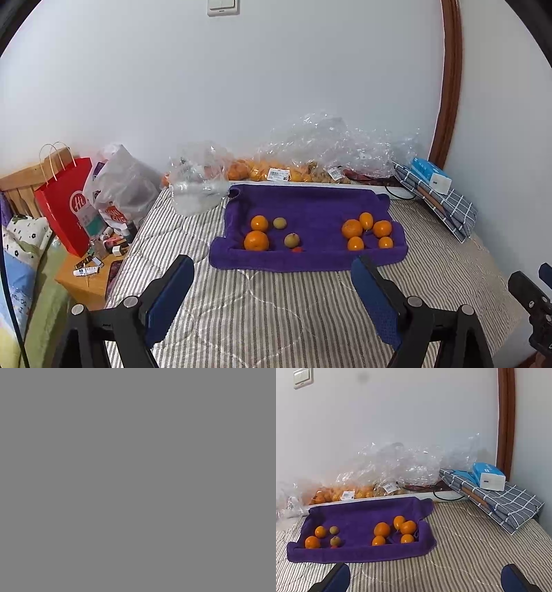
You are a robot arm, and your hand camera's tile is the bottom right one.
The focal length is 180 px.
Query: When you look at this picture and think about how far things are from the camera, which would you say is nearer, the surface at [388, 482] or the purple towel at [362, 519]?
A) the purple towel at [362, 519] B) the surface at [388, 482]
Result: A
Query: how far away is the blue-white box at [490, 476] from the camera in this shot
A) 2.01 m B) 3.90 m C) 1.03 m D) 0.53 m
Result: D
Query: From where the camera stands, is the surface at [474, 570] or the surface at [522, 385] closer?
A) the surface at [474, 570] B) the surface at [522, 385]
Result: A
